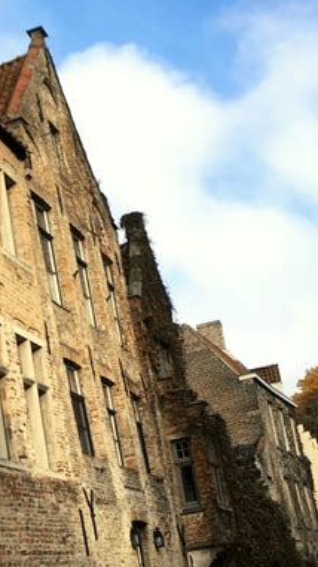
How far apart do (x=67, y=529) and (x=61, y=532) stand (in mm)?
314

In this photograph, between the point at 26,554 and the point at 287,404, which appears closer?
the point at 26,554

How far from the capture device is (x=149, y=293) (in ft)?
81.8

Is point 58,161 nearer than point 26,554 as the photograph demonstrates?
No

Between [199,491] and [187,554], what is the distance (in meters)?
2.09

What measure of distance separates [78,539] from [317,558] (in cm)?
2537

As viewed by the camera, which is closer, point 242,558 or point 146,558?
point 146,558

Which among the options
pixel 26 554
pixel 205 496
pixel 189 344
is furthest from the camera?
pixel 189 344

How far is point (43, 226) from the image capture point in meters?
18.1

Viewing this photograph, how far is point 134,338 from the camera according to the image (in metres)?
22.8

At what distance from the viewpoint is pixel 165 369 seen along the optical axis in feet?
83.6

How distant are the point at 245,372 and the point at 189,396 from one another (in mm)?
12371

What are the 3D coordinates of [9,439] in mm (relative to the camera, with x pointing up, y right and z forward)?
(-2342, -2253, 13412)

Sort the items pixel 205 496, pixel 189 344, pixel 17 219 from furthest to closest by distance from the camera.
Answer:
pixel 189 344
pixel 205 496
pixel 17 219

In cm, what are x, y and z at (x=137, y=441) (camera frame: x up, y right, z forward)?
(-359, -49, 2046)

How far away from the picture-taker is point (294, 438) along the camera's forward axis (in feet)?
138

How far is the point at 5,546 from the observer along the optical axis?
11965mm

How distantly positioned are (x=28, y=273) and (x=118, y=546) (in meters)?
5.46

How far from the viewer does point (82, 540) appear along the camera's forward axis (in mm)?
15009

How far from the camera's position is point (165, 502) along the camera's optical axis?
21.2 meters

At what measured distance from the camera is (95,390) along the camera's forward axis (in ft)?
59.3

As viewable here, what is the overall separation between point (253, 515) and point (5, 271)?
1408 cm

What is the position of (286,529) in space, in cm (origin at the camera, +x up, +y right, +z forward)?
(-784, 410, 2844)
